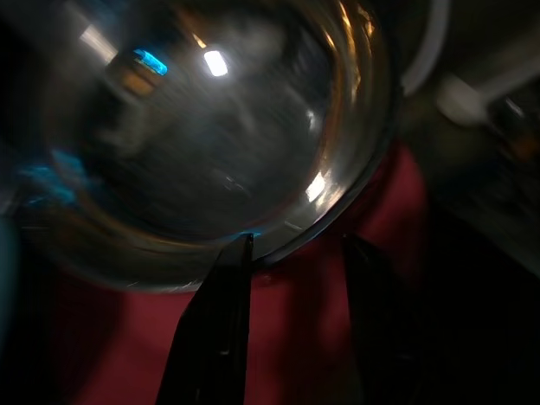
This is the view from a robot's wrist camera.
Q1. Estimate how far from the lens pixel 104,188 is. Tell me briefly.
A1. 181 mm or so.

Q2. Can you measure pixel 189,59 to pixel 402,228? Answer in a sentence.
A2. I'd say 149 mm.

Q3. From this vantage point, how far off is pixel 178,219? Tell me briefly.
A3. Looks like 174 mm.

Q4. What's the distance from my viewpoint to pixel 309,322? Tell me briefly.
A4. Close to 176 mm.

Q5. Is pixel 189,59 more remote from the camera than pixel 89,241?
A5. yes

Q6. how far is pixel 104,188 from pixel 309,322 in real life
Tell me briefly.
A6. ~127 mm

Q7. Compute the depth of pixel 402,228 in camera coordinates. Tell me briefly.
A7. Around 184 mm.

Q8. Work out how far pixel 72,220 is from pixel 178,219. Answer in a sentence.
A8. I'd say 49 mm.

